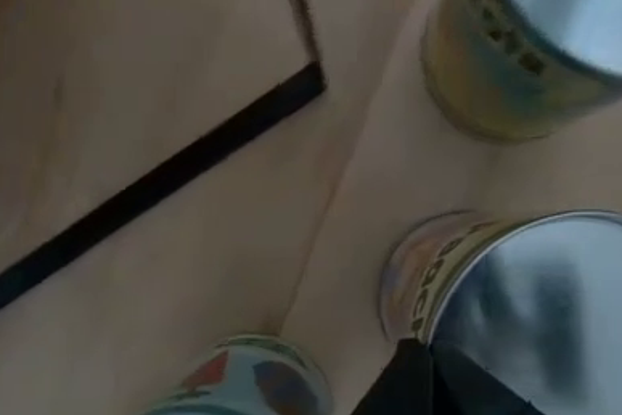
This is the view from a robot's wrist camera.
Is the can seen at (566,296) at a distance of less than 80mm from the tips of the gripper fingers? Yes
